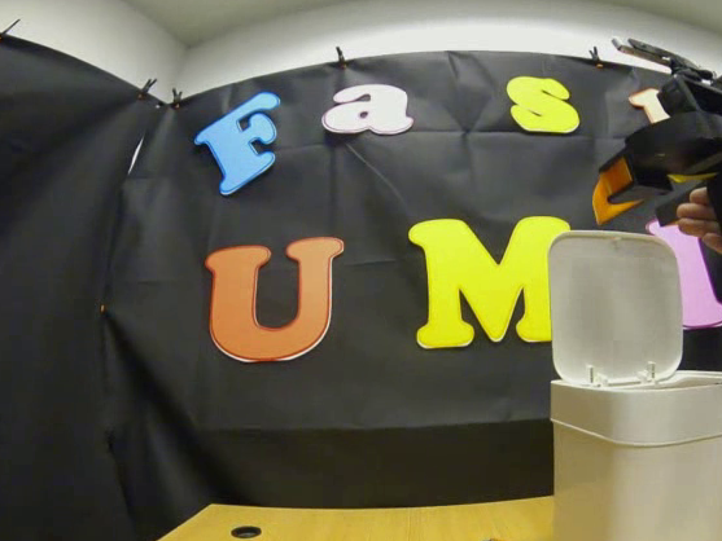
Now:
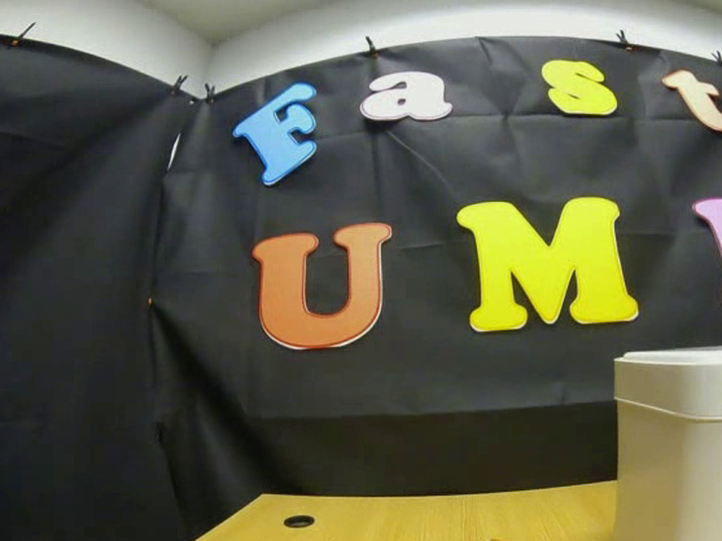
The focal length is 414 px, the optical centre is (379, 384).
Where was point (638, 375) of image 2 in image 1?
[572, 399]
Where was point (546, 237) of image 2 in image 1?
[496, 255]
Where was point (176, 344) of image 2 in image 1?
[128, 353]
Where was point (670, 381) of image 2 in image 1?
[602, 407]
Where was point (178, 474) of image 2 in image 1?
[127, 483]
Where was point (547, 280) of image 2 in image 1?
[495, 298]
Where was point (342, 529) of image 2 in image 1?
[290, 540]
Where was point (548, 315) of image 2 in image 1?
[495, 333]
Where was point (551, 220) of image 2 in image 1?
[502, 239]
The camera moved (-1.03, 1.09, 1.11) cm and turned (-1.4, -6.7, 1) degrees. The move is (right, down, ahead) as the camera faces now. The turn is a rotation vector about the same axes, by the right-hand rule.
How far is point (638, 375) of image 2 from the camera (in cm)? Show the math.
In image 1: (572, 399)
Lens distortion: too large to triangulate
Estimated depth ~ 29.8 cm
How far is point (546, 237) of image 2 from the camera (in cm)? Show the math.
In image 1: (496, 255)
Lens distortion: too large to triangulate
Estimated depth ~ 69.5 cm
